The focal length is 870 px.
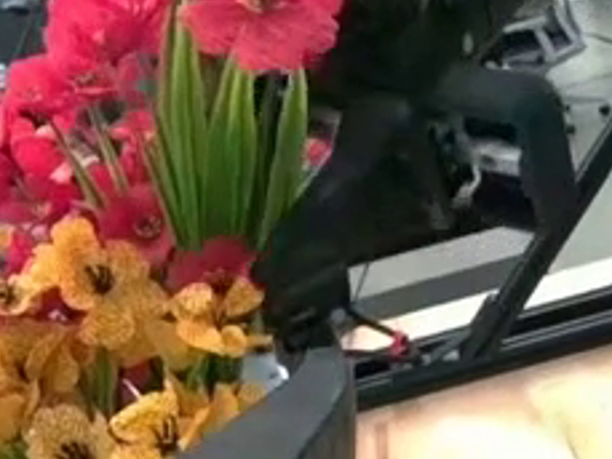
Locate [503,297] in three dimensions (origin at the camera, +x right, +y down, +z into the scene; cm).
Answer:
(16.5, 5.7, 70.5)

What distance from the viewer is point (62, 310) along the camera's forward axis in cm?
27.4

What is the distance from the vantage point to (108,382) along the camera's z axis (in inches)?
10.73

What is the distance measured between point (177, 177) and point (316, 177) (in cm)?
4.5

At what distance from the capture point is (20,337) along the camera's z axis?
26.8 centimetres

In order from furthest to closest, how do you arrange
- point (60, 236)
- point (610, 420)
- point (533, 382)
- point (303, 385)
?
point (533, 382) → point (610, 420) → point (60, 236) → point (303, 385)

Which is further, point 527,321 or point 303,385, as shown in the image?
point 527,321

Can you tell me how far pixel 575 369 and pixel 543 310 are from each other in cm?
8.2

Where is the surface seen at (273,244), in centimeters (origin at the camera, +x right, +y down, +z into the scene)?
(-1.0, 0.5, 28.9)

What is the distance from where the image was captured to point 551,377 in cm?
67.6

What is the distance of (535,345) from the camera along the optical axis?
0.707 meters

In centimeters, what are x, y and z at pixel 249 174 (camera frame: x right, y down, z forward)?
(-1.7, -1.8, 28.4)

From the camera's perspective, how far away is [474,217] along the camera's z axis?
304mm

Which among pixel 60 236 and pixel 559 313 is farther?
pixel 559 313

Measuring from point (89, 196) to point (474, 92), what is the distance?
0.425ft

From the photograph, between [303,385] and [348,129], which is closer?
[303,385]

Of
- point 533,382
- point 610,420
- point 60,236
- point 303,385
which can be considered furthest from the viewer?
point 533,382

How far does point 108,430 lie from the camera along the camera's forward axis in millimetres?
262

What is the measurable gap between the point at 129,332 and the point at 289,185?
0.068 m

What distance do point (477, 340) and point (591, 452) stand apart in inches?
6.60

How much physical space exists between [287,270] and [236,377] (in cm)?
4.3

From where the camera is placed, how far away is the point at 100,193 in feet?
0.950

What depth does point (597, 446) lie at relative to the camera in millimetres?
570
